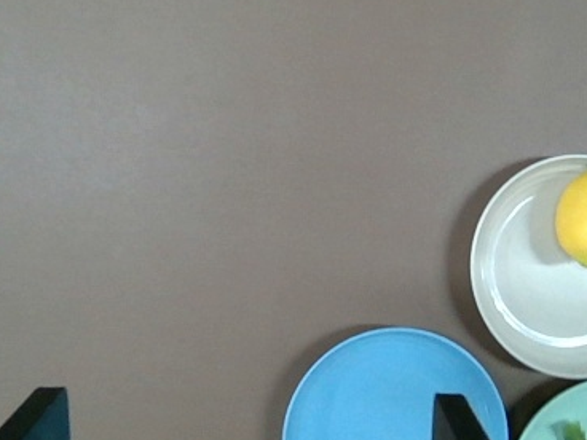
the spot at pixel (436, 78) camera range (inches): 22.3
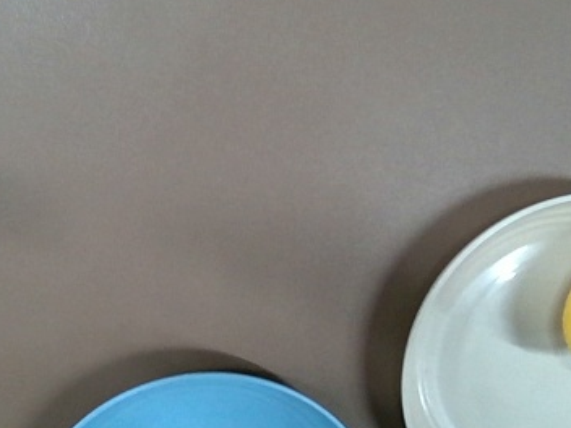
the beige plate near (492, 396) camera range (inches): 14.7
